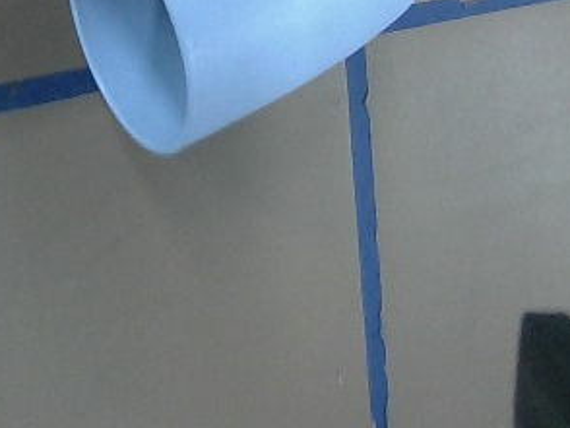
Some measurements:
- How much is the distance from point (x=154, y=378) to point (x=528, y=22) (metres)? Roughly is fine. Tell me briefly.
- Point (x=154, y=378) and point (x=528, y=22) are 0.22 metres apart.
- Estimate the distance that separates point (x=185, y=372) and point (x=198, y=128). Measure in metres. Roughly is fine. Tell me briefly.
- The distance separating point (x=185, y=372) and point (x=198, y=128) is roughly 0.13 metres.
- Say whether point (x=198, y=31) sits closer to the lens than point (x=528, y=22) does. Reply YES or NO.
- YES.
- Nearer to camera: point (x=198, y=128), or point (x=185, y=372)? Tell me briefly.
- Checking point (x=198, y=128) against point (x=185, y=372), the one with less depth is point (x=198, y=128).
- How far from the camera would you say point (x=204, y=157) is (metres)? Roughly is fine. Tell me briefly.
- Point (x=204, y=157) has a depth from the camera of 0.35 metres.
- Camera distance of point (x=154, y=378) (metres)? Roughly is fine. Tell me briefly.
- Point (x=154, y=378) lies at roughly 0.36 metres from the camera.
